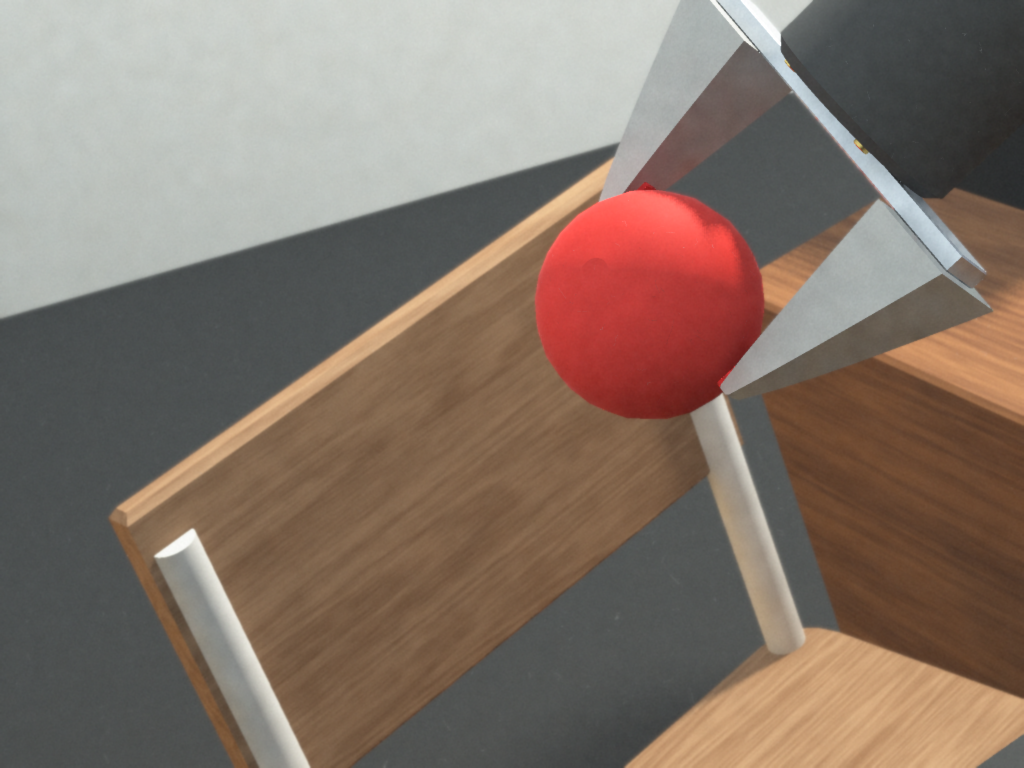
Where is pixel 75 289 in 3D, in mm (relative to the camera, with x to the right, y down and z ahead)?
(-743, -161, 3868)

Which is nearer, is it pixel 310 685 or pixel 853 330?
pixel 853 330

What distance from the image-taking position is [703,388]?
613 millimetres

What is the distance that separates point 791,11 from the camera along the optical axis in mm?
3534

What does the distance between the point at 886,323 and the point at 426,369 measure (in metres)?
0.800

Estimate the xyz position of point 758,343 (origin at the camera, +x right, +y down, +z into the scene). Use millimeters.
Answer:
(66, -11, 604)

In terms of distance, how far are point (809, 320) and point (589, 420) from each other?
0.871 m

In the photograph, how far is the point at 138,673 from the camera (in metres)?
2.774

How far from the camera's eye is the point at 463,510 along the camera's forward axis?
4.630ft

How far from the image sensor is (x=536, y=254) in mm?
1410

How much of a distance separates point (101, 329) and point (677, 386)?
3193 millimetres

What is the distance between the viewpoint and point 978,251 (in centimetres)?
167.7

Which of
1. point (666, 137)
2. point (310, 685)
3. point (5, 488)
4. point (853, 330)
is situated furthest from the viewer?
point (5, 488)

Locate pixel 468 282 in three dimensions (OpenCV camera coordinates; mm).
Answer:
(-26, -62, 1382)

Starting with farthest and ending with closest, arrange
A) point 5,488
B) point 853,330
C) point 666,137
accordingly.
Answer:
point 5,488 > point 666,137 > point 853,330

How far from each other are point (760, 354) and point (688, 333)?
0.020 meters

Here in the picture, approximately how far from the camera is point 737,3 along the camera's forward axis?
0.635 metres

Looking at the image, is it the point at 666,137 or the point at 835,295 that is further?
the point at 666,137

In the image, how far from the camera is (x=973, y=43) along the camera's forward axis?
57.4 cm

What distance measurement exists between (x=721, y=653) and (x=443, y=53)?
58.16 inches

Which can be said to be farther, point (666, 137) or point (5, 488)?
point (5, 488)

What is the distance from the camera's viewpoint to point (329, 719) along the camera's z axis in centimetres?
137.5

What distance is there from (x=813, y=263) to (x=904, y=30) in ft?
3.862
